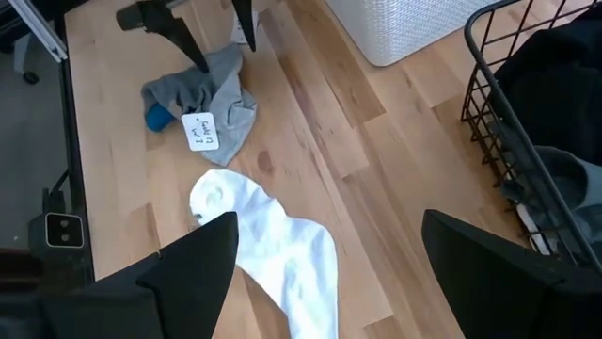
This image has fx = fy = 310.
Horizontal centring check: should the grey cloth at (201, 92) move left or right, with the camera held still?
Right
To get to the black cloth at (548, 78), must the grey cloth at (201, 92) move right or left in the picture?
Right
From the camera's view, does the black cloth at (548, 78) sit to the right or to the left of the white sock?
Right
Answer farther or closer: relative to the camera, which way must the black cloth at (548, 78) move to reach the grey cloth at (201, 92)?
Farther
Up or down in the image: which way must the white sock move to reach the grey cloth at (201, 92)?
Up
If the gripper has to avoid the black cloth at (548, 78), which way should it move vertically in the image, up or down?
Down
